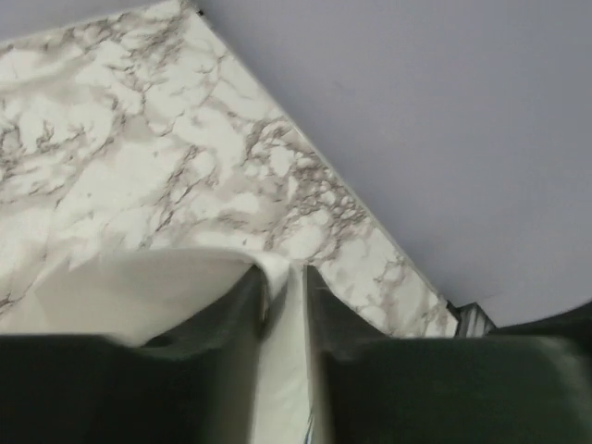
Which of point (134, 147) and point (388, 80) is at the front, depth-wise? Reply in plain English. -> Point (134, 147) is nearer the lens.
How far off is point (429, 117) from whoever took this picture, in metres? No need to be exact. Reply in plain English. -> Close to 0.52 metres.
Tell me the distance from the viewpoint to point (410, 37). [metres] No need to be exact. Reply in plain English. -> Roughly 0.47 metres.
